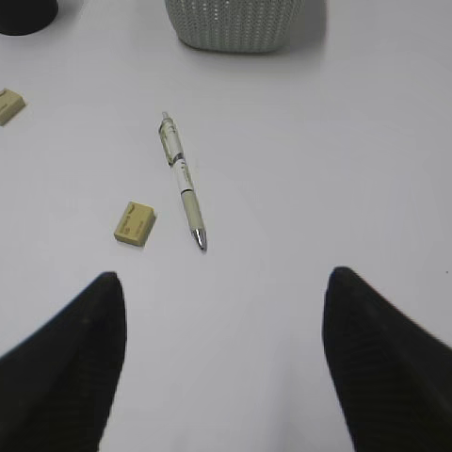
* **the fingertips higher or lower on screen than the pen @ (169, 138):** lower
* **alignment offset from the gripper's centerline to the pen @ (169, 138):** left by 0.046 m, down by 0.042 m
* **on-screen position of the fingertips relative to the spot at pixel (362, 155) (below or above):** below
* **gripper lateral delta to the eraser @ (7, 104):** left by 0.195 m
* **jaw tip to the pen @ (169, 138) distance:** 0.313 m
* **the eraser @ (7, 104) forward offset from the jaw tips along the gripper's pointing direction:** 0.333 m
